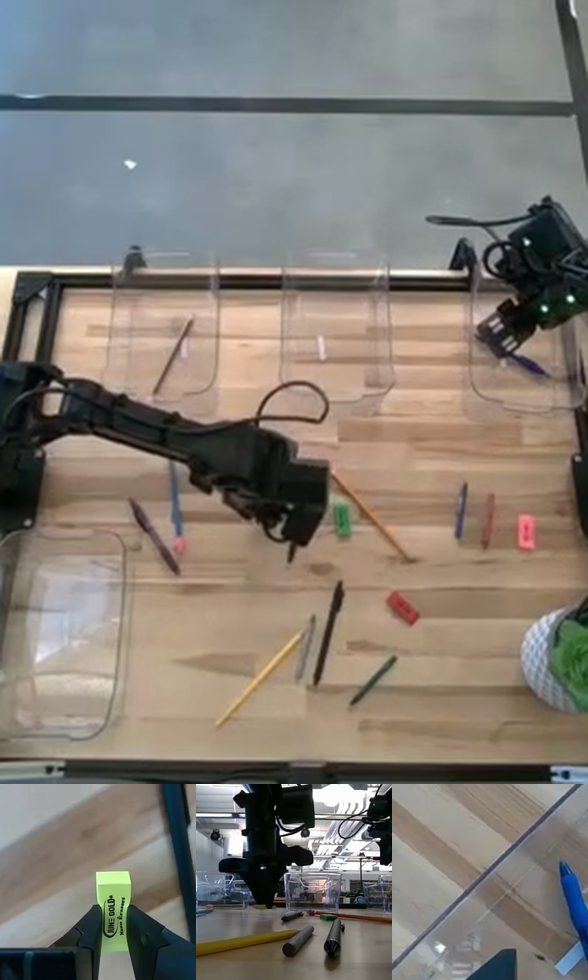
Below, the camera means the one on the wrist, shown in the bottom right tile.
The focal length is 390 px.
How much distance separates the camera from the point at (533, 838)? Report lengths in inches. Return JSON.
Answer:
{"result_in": 10.4}
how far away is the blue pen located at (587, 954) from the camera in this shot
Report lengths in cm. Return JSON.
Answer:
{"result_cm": 25.0}
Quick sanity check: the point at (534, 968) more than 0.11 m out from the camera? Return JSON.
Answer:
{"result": true}
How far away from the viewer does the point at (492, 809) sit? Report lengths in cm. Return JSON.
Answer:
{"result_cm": 26.8}
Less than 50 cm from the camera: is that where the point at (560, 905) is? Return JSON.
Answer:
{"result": true}
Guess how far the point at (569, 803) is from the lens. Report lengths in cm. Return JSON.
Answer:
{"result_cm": 26.6}
